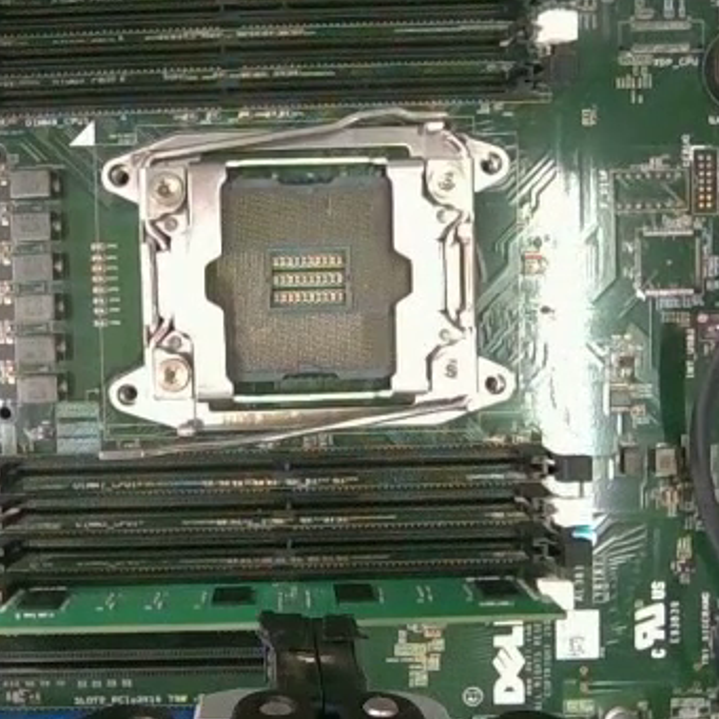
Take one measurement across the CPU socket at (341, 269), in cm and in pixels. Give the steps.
True size ≈ 8.3 cm
Edge pixels: (142, 276), (473, 265)
Size in the image = √((473 − 142)² + (276 − 265)²) = 331 px
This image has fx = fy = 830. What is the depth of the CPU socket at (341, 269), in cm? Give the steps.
Depth = focal length × true size / size in the image = 830 × 8.3 / 331 = 20.8 cm
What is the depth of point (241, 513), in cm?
21.5
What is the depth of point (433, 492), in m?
0.214
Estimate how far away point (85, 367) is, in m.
0.216
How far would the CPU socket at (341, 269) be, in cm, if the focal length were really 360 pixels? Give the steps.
Depth = focal length × true size / size in the image = 360 × 8.3 / 331 = 9.0 cm
